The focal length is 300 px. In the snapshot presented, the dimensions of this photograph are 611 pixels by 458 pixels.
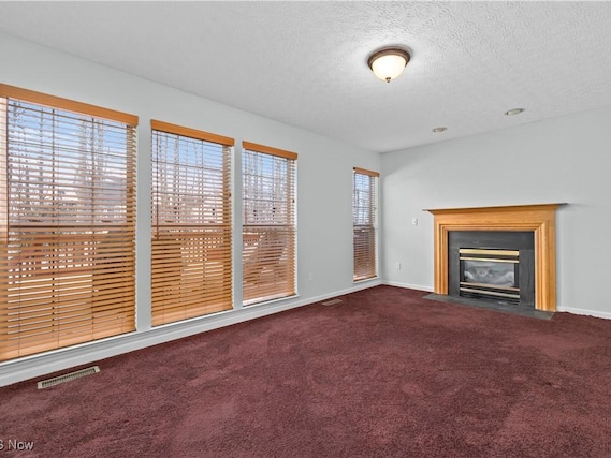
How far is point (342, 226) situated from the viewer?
16.2 feet

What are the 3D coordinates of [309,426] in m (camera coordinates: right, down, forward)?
(0.03, 1.12, 1.71)

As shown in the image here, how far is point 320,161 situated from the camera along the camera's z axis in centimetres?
459

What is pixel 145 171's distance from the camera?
2958 millimetres

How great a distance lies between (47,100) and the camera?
2474mm

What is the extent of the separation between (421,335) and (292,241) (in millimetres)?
2027

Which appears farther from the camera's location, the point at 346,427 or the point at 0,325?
the point at 0,325

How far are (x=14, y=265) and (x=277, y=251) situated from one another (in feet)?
8.20

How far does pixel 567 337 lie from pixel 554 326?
35 cm

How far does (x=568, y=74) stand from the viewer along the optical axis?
8.91ft

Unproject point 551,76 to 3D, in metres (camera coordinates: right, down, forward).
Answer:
(2.33, -1.44, 2.76)

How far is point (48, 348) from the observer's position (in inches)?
97.5

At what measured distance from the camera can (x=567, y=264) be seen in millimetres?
3763

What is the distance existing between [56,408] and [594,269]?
5.39 meters

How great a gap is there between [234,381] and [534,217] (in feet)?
13.8

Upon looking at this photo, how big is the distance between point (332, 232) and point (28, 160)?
352 cm

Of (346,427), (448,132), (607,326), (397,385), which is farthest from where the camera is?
(448,132)

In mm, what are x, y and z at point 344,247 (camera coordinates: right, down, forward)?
(648, 303, 4977)

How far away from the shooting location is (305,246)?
4.36 m

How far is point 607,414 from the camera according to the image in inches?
67.4

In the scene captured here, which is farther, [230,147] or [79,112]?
[230,147]

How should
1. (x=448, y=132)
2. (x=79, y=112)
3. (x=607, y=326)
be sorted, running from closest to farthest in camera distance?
(x=79, y=112)
(x=607, y=326)
(x=448, y=132)

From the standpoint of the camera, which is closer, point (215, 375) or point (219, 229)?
point (215, 375)
